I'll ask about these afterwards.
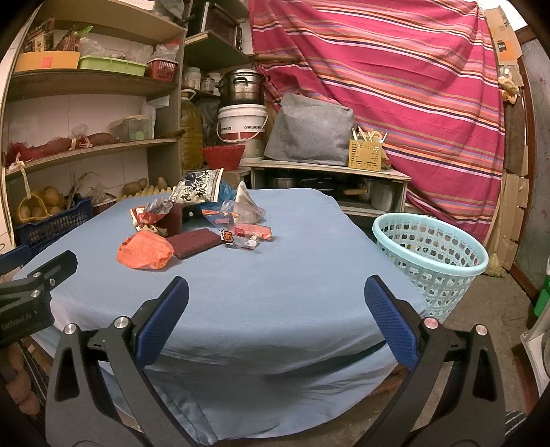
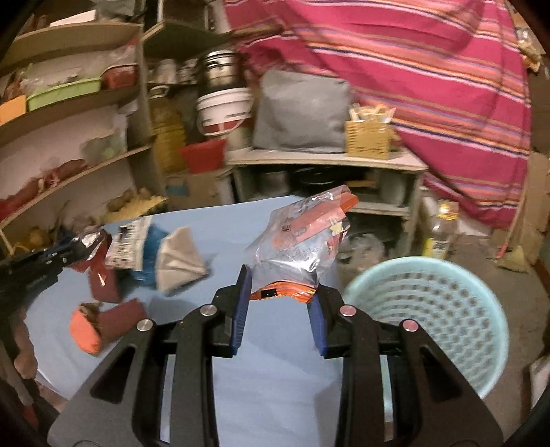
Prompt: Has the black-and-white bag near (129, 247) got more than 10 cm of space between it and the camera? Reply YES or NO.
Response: YES

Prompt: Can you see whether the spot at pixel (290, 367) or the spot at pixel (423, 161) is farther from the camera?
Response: the spot at pixel (423, 161)

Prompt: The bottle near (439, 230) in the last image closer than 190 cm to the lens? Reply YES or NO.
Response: YES

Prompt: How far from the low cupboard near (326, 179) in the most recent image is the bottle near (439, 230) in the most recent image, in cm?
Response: about 62.0 cm

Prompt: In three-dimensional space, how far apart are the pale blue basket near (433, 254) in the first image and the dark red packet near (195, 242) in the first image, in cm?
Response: about 51.3 cm

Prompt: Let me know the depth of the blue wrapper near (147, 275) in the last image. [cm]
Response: about 29.4 cm

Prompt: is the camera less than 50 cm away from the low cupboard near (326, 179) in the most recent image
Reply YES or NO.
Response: NO

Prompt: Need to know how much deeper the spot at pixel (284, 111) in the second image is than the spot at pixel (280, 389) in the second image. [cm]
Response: about 61.9 cm

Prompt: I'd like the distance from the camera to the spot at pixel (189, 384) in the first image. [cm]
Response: about 19.0 cm

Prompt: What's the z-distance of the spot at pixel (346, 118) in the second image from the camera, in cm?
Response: about 69.9 cm

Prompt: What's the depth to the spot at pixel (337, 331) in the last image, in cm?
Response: about 6.9 cm

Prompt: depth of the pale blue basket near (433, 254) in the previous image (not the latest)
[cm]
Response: about 40.0 cm

